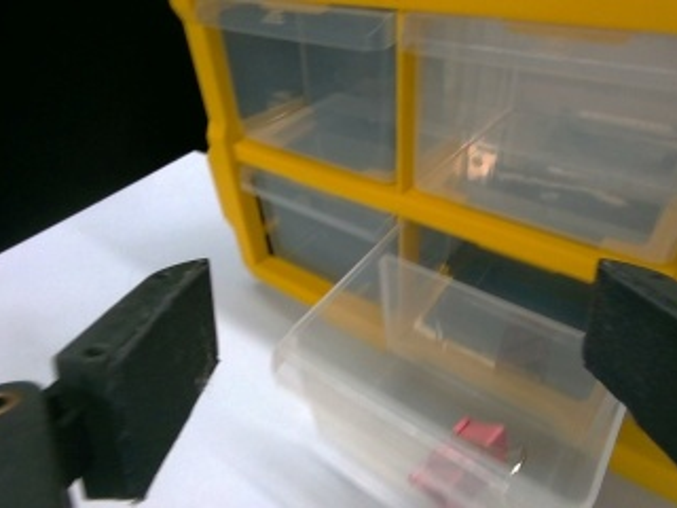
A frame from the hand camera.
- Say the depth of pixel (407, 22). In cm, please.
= 17.5
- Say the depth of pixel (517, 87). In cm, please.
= 16.8
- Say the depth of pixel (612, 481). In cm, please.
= 22.4
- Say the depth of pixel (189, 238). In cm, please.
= 42.1
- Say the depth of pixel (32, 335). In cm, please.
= 34.6
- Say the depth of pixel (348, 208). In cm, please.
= 25.2
